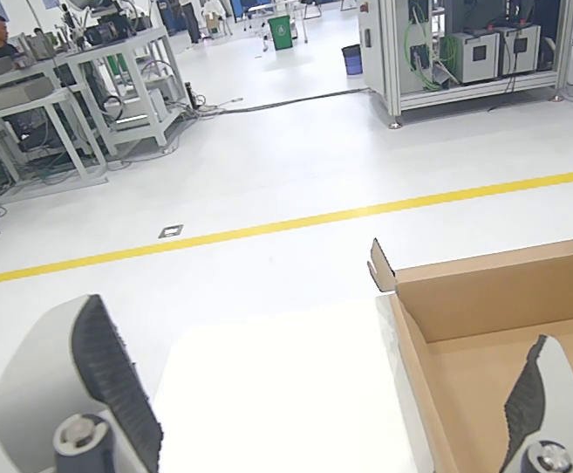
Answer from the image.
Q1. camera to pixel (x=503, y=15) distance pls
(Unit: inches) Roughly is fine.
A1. Approx. 124 inches

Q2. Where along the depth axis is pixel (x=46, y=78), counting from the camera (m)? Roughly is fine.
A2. Approx. 3.50 meters

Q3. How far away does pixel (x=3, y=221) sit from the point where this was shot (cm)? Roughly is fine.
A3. Approx. 314 centimeters

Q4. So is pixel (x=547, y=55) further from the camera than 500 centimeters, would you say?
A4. No

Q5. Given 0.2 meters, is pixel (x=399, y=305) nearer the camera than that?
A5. No

